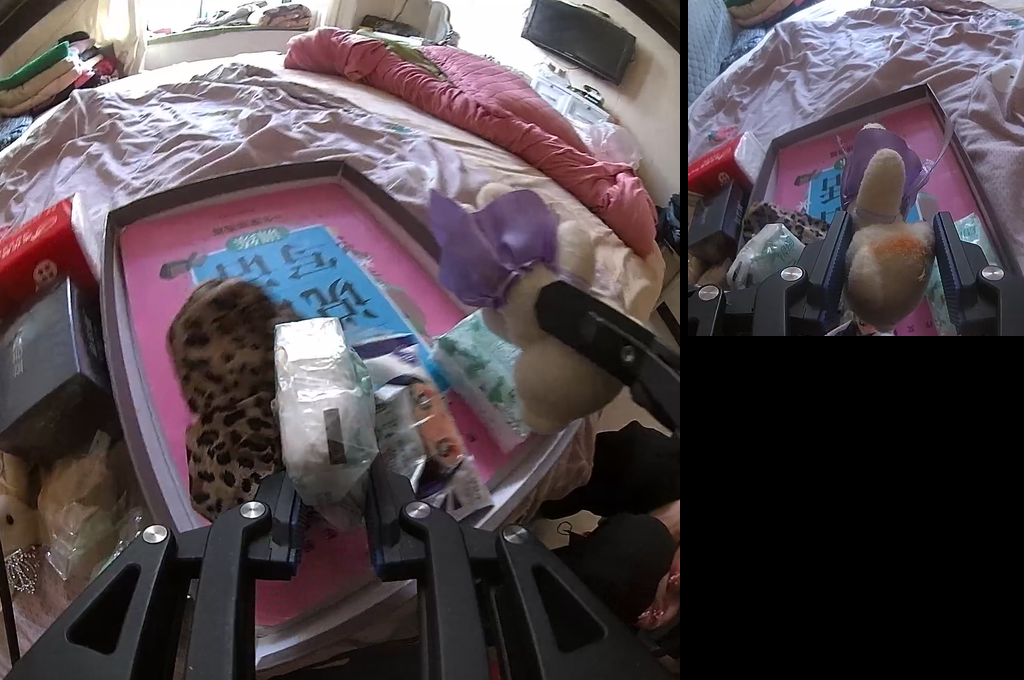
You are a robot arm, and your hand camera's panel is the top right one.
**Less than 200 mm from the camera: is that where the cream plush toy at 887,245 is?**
Yes.

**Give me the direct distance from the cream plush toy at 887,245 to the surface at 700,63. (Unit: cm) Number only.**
148.8

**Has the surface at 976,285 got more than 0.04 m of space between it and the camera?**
Yes.

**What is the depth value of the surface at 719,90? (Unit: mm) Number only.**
773

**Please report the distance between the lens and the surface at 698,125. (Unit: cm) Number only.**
70.1

